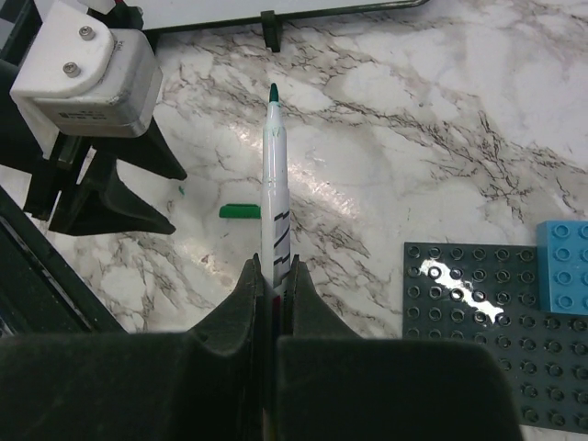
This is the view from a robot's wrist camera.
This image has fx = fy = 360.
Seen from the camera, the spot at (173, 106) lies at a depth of 38.6 cm.
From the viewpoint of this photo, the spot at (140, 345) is 3.4 cm away.
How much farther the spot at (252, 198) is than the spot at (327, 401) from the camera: 31.3 cm.
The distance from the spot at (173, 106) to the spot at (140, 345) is 39.6 cm.
